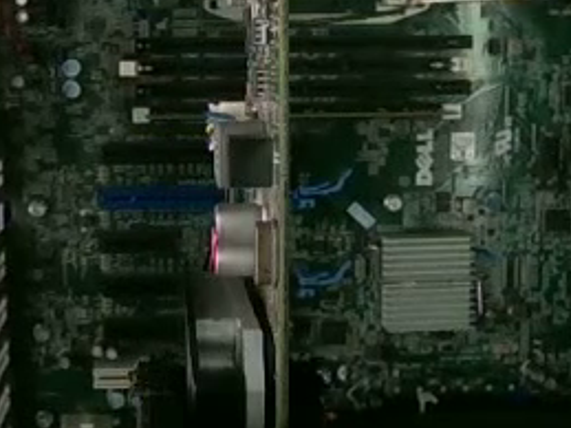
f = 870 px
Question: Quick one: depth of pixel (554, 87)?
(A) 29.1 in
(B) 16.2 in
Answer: B

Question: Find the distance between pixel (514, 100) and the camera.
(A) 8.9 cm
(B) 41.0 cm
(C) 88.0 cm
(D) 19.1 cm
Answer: B

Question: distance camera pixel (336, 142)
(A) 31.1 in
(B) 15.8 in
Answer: B

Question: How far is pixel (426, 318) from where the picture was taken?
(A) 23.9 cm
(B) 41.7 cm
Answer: B

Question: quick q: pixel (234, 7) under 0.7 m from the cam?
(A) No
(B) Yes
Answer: B

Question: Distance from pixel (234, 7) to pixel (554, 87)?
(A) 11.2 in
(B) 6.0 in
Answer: B

